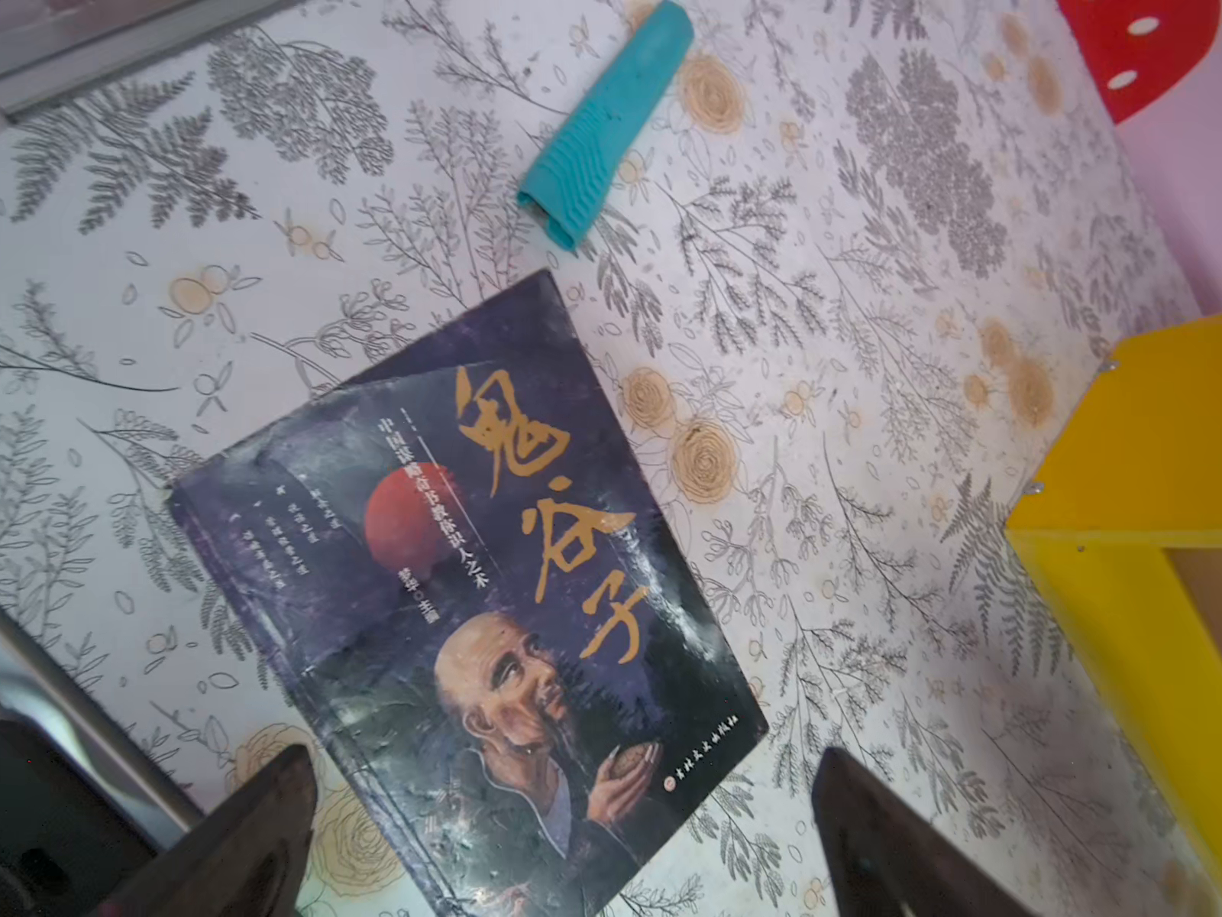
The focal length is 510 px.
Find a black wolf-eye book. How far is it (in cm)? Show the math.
Location: (431, 536)
Edge pixels: (353, 379), (635, 872)
Size in the image = sqrt((635 - 353)^2 + (872 - 379)^2) = 568 px
True size: about 20.7 cm
Distance = focal length * true size / size in the image = 510 * 20.7 / 568 = 18.6 cm
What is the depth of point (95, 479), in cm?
16.9
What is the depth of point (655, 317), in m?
0.247
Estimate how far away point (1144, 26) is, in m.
0.396
